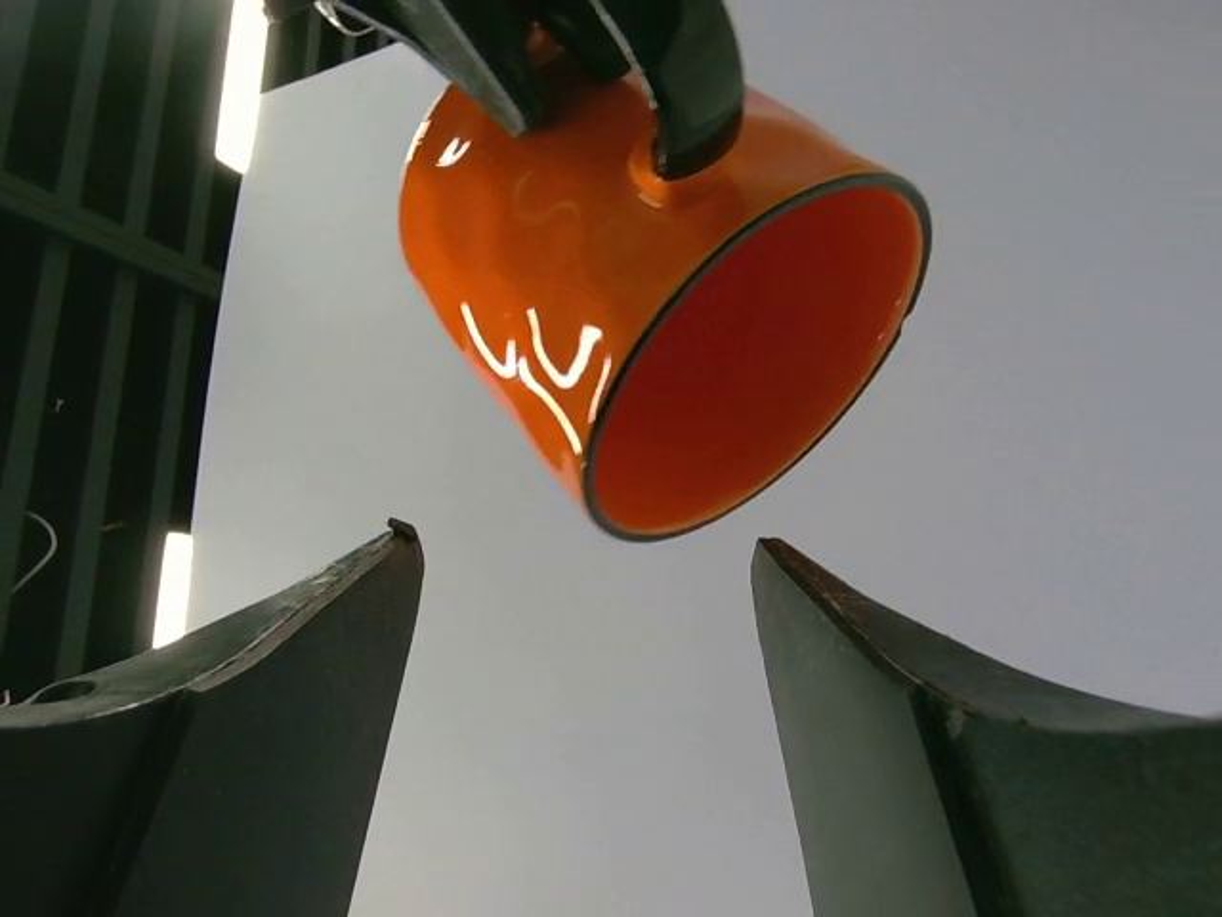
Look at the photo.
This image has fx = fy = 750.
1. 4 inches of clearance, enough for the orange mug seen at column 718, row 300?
yes
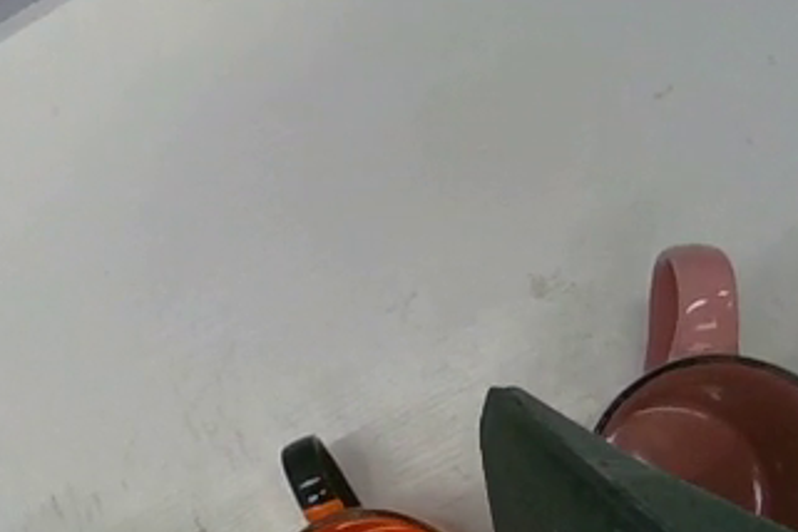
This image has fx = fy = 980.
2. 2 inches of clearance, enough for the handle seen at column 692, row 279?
yes
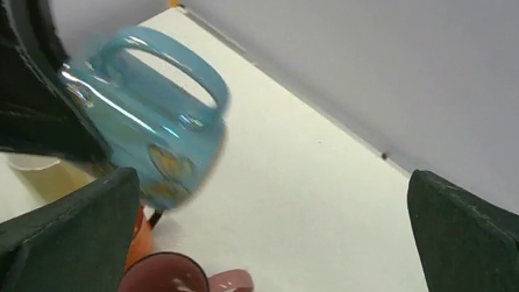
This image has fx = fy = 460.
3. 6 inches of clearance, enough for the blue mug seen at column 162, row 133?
yes
